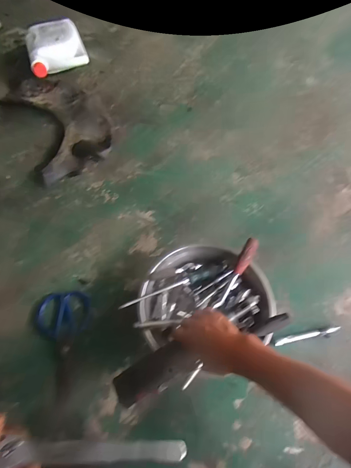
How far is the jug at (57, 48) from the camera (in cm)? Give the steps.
Edges: (28, 54), (81, 38)
Real size across the line of sight ≈ 23.0 cm
Size in the image = √((81 - 28)² + (54 - 38)²) = 55 px
Focal length ≈ 260 px
Distance from the camera = focal length · real size / size in the image = 260 · 23.0 / 55 = 108.7 cm
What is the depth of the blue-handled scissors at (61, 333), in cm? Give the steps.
Edges: (87, 295), (56, 401)
Real size across the line of sight ≈ 24.1 cm
Size in the image = √((87 - 56)² + (401 - 295)²) = 110 px
Distance from the camera = focal length · real size / size in the image = 260 · 24.1 / 110 = 57.0 cm
